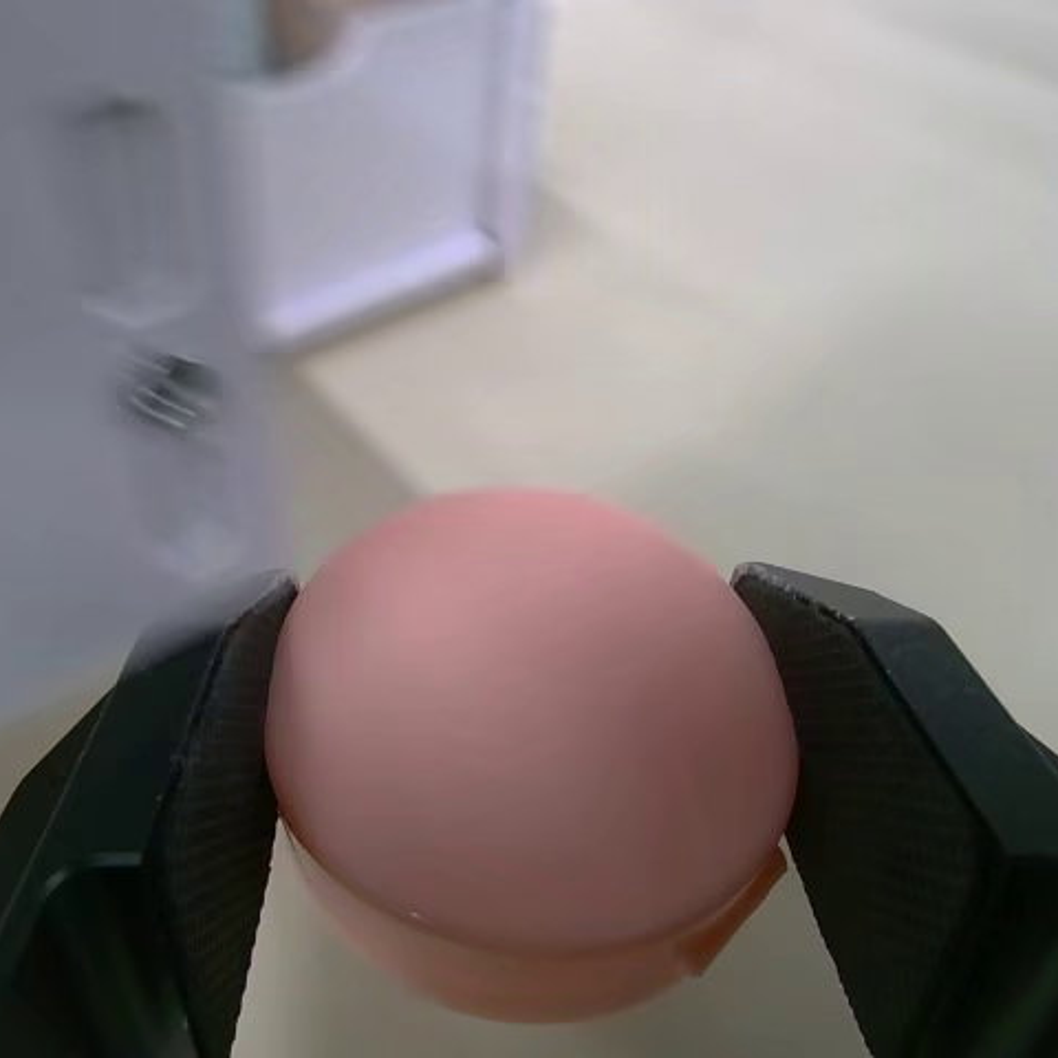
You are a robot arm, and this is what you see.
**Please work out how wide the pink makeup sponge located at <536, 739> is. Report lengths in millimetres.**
48 millimetres

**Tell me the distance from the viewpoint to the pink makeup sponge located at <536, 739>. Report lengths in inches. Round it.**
3 inches

